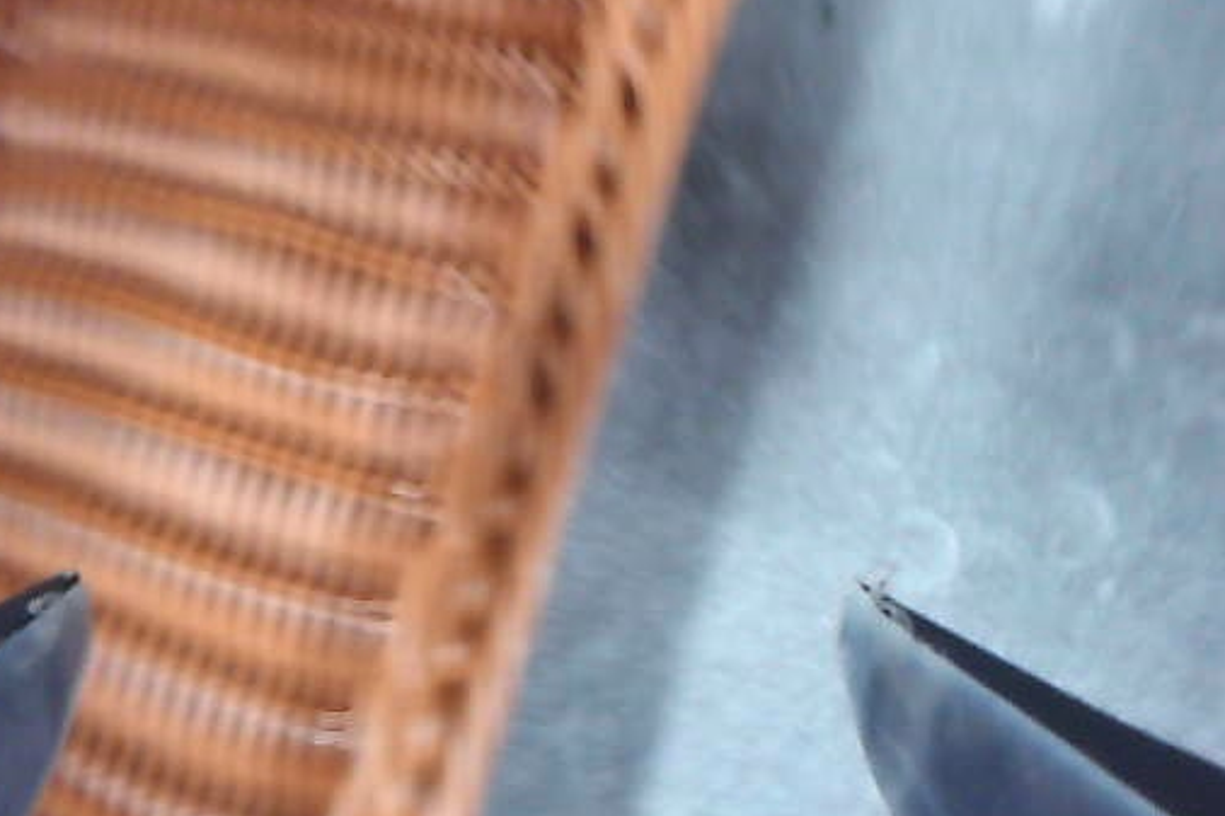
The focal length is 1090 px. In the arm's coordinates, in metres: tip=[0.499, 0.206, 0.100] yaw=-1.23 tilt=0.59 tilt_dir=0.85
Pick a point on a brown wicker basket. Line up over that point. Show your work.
Brown wicker basket: pixel (187, 177)
Spot straight below the gripper: (609, 585)
Offset right in the picture: about -0.085 m
Offset up in the picture: about 0.082 m
Picture right, in the arm's axes = (cos(yaw), sin(yaw)) = (cos(-1.23), sin(-1.23)) = (0.334, -0.942)
Picture up, in the arm's axes = (-sin(yaw), cos(yaw)) = (0.942, 0.334)
Move = offset right * picture right + offset up * picture up = -0.085 * (0.334, -0.942) + 0.082 * (0.942, 0.334) = (0.049, 0.107) m
Target = tip + move = (0.499, 0.206) + (0.049, 0.107) = (0.548, 0.313) m
Distance to move = sqrt(0.049^2 + 0.107^2) = 0.118 m
Lined up to begin with (within 0.02 m)? 0.118 >= 0.02, so no
